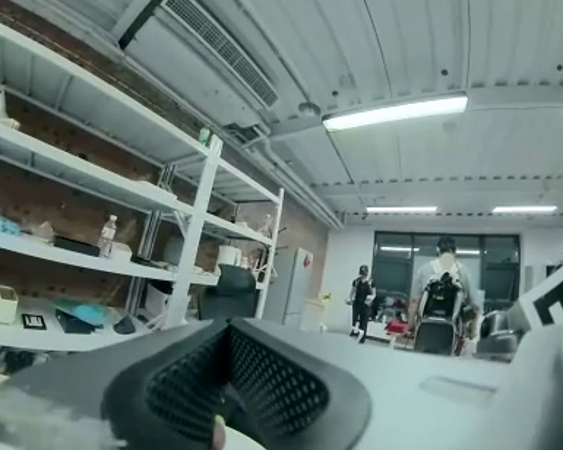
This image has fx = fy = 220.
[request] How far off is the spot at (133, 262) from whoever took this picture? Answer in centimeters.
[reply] roughly 103.5 centimeters
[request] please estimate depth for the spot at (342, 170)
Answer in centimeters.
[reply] roughly 331.7 centimeters
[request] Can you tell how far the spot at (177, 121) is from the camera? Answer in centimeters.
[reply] roughly 173.6 centimeters
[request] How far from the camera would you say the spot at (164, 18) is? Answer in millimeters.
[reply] roughly 957 millimeters
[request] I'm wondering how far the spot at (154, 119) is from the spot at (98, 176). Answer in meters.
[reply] roughly 0.445 meters
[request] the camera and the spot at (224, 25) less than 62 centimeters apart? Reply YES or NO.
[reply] NO
